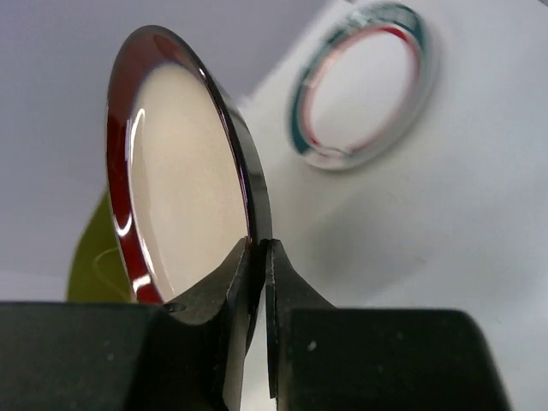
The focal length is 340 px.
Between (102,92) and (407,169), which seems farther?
(102,92)

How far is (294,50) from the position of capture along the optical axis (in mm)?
568

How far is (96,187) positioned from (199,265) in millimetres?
653

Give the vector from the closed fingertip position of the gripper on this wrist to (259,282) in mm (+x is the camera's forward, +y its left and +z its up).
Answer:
(-55, -2, -4)

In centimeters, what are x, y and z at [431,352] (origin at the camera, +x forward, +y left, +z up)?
(3.1, -1.5, -1.3)

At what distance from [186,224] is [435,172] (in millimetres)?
242

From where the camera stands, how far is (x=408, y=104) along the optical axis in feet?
1.170

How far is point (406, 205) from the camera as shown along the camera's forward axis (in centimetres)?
33.1

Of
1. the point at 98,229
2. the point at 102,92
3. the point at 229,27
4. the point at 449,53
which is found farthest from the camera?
the point at 98,229

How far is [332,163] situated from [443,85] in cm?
14.5

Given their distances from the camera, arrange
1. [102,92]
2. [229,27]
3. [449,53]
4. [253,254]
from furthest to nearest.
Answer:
[102,92] → [229,27] → [449,53] → [253,254]

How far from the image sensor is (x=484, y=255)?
269mm

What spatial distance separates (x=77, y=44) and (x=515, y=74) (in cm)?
56.6

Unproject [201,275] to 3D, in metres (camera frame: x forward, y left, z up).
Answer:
(0.204, 0.044, -0.039)

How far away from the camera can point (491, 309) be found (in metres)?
0.257

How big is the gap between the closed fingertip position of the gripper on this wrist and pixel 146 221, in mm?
139

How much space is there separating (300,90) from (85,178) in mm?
505

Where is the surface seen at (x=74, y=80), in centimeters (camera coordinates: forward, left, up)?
(54.4, 32.8, 21.4)

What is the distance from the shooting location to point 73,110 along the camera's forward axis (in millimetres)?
586

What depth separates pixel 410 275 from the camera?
1.007 feet

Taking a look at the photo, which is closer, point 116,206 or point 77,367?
point 77,367

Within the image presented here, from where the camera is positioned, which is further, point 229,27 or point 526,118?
point 229,27

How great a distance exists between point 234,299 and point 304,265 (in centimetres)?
34.4

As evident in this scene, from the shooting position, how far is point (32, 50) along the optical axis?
495mm

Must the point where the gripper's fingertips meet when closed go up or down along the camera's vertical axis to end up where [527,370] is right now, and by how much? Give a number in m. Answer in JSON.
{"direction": "down", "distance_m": 0.095}

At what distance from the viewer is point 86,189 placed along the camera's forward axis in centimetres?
74.5

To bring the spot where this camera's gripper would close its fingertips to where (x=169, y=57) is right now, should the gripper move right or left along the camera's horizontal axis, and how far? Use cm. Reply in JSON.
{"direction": "left", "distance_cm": 4.9}
